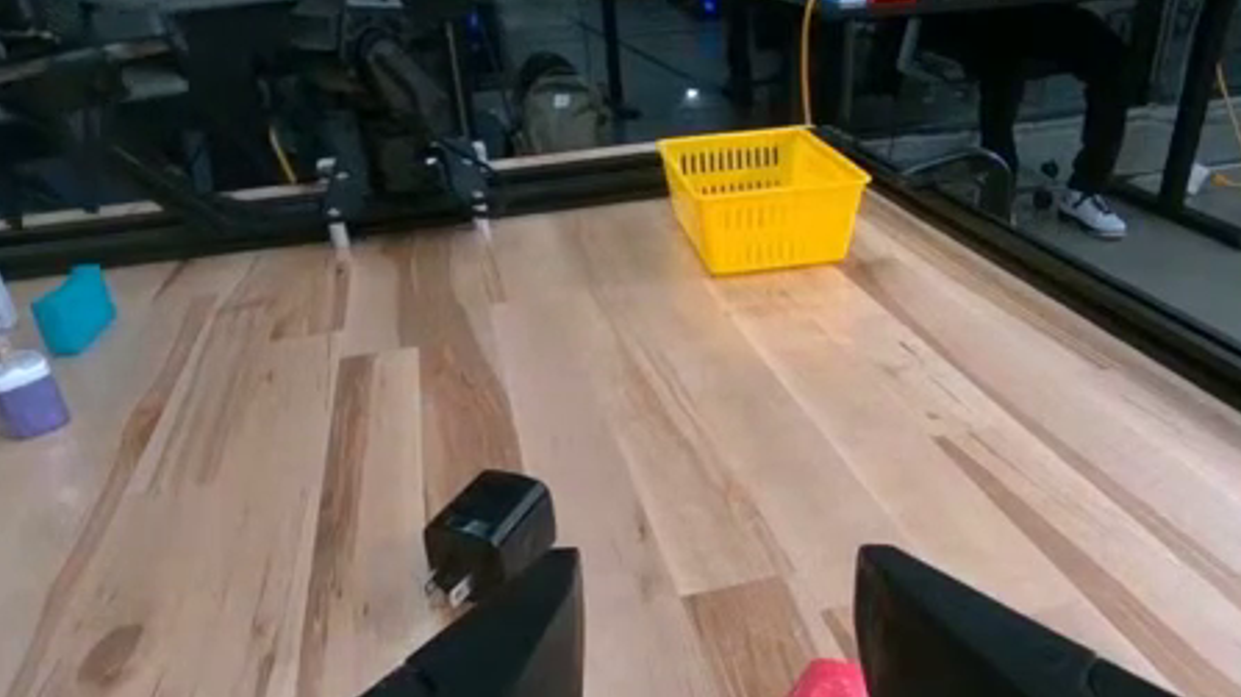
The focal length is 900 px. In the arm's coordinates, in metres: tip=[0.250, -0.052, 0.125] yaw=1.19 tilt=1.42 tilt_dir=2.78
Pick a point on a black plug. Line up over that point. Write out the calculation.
Black plug: pixel (487, 537)
Spot straight below the gripper: below the picture
Error right in the picture ≈ -0.075 m
Error up in the picture ≈ 0.164 m
Picture right, in the arm's axes = (cos(yaw), sin(yaw)) = (cos(1.19), sin(1.19)) = (0.372, 0.928)
Picture up, in the arm's axes = (-sin(yaw), cos(yaw)) = (-0.928, 0.372)
Move = error right × picture right + error up × picture up = -0.075 × (0.372, 0.928) + 0.164 × (-0.928, 0.372) = (-0.180, -0.009) m
Goal = tip + move = (0.250, -0.052) + (-0.180, -0.009) = (0.070, -0.061) m
Distance to move = √((-0.180)² + (-0.009)²) = 0.180 m
Lined up before moving (within 0.02 m)? 0.180 ≥ 0.02, so no
